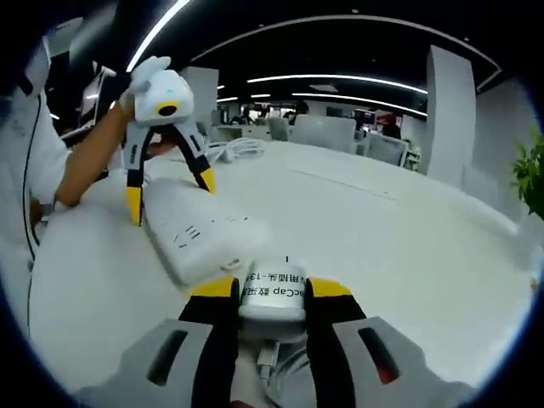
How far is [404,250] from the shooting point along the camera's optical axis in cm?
16.3

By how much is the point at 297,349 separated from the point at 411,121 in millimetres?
5440

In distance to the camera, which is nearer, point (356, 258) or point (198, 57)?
point (356, 258)

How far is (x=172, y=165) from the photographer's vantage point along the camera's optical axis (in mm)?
453

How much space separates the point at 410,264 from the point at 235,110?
17.658ft

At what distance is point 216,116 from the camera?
12.316 feet

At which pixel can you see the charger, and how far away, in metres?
(274, 293), 0.084 metres

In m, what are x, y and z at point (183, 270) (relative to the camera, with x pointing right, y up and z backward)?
(-0.063, -0.049, -0.112)

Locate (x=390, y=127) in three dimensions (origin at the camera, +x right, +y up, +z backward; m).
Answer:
(1.360, 0.867, -1.590)

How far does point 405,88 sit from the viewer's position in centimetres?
288.4

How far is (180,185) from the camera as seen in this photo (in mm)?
222

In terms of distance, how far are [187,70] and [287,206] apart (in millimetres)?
4917

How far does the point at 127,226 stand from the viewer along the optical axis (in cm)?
17.4

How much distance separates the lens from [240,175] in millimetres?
377

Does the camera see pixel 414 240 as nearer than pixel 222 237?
No

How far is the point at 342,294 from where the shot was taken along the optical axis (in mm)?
79

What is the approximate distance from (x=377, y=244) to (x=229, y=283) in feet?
0.55

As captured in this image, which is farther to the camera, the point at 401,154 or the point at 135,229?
the point at 401,154
